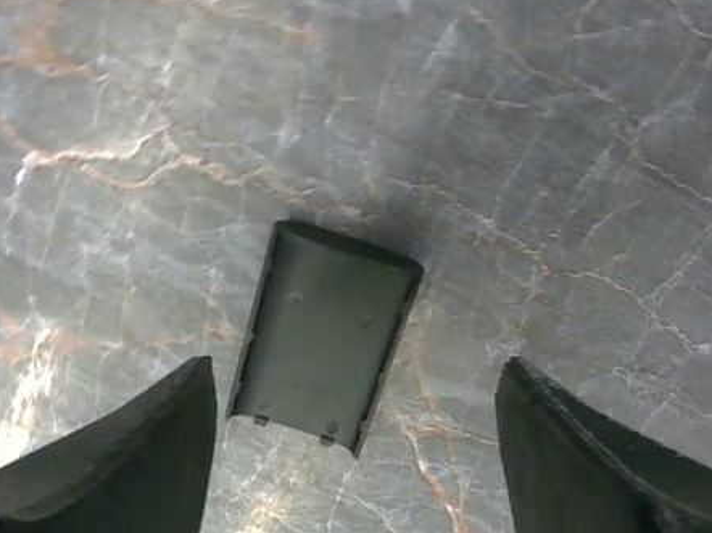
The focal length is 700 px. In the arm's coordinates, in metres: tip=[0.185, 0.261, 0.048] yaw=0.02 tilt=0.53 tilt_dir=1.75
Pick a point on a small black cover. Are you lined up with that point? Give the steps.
Small black cover: pixel (335, 289)
Spot straight below the gripper: (371, 305)
Error right in the picture ≈ -0.009 m
Error up in the picture ≈ 0.004 m
Picture right, in the arm's axes = (cos(yaw), sin(yaw)) = (cos(0.02), sin(0.02)) = (1.000, 0.020)
Picture up, in the arm's axes = (-sin(yaw), cos(yaw)) = (-0.020, 1.000)
Move = error right × picture right + error up × picture up = -0.009 × (1.000, 0.020) + 0.004 × (-0.020, 1.000) = (-0.009, 0.004) m
Target = tip + move = (0.185, 0.261) + (-0.009, 0.004) = (0.176, 0.265) m
Length of the move = √((-0.009)² + 0.004²) = 0.010 m
Lined up (within 0.02 m)? 0.010 < 0.02, so yes
